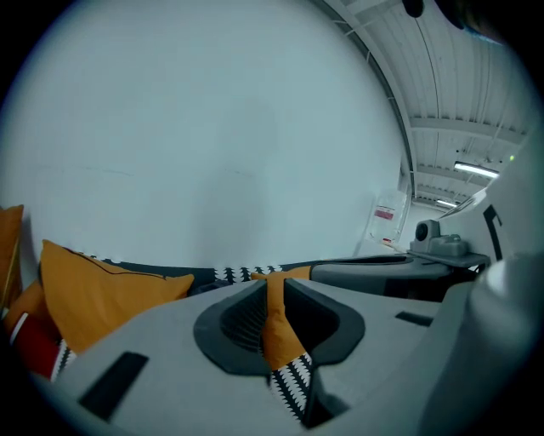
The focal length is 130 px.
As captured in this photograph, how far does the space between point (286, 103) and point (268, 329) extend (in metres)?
0.904

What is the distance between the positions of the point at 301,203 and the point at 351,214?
1.863ft

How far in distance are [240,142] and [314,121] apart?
415mm

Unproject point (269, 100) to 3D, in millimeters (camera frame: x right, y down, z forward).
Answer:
(-17, -470, 413)

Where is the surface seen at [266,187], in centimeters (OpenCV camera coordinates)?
(-3.1, -11.8, 50.6)

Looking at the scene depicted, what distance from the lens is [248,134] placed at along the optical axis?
1.365 ft

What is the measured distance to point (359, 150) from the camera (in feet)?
2.670

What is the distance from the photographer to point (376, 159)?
100.7cm

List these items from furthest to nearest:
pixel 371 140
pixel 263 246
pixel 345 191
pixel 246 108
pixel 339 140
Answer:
pixel 371 140
pixel 345 191
pixel 339 140
pixel 263 246
pixel 246 108

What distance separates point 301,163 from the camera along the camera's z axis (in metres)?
0.563

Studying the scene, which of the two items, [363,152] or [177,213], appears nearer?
[177,213]

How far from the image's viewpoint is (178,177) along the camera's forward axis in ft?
1.108

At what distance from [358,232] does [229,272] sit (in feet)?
3.760

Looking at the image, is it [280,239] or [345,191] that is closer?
[280,239]

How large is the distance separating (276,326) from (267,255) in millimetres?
301

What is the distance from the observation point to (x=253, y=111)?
39.8cm

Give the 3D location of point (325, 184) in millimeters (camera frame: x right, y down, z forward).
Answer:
(286, -184, 681)

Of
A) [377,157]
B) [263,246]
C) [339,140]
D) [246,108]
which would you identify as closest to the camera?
[246,108]

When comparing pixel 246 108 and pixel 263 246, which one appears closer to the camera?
pixel 246 108

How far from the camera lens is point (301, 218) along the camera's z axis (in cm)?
64.6

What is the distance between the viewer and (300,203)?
619 millimetres

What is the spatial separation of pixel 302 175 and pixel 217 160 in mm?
378

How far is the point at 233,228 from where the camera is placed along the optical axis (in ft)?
1.563
